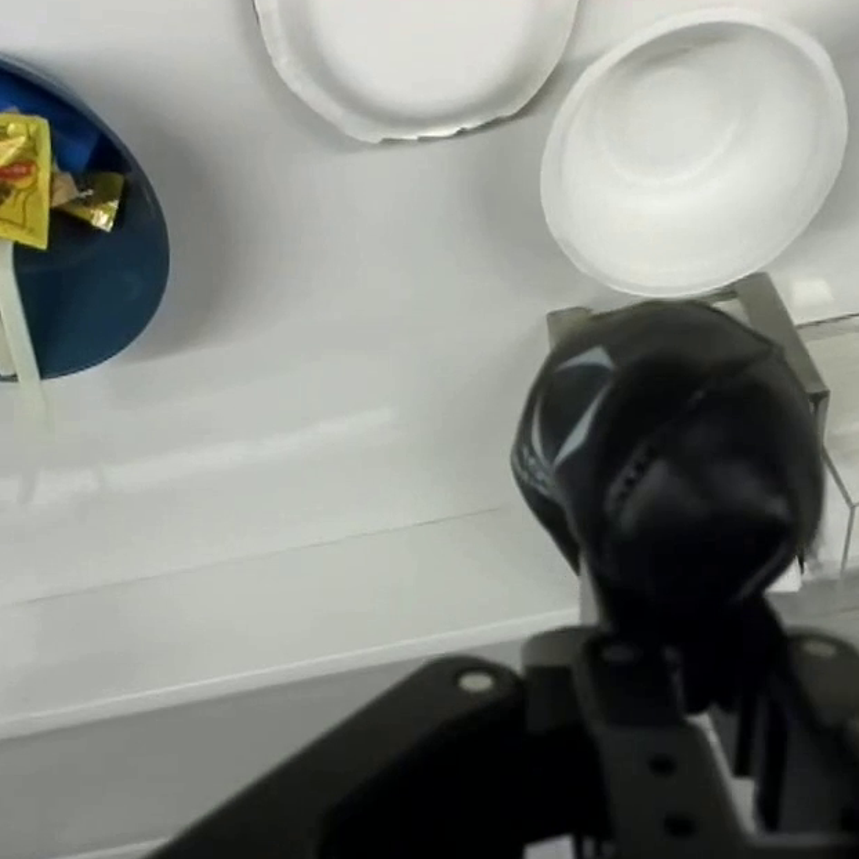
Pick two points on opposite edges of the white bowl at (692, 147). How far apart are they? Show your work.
Actual size ≈ 15.6 cm
Edges: (547, 227), (840, 81)
Size in the image = √((840 - 547)² + (227 - 81)²) = 327 px
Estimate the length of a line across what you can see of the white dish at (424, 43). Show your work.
Actual size ≈ 13.7 cm
Edges: (271, 62), (558, 62)
Size in the image = 558 - 271 = 287 px
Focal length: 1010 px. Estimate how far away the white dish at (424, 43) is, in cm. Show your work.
Depth = focal length × actual size / size in the image = 1010 × 13.7 / 287 = 48.2 cm
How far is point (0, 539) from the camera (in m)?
0.702
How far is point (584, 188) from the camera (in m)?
0.536
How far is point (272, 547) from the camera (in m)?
0.739
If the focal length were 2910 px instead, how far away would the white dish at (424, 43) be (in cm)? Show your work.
Depth = focal length × actual size / size in the image = 2910 × 13.7 / 287 = 138.9 cm
